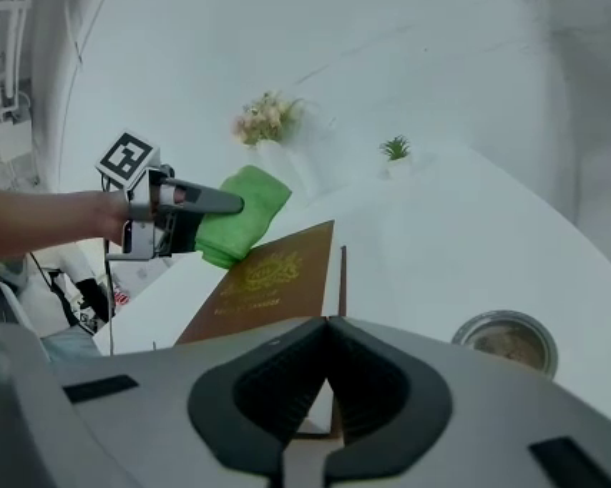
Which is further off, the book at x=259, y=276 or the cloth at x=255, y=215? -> cloth
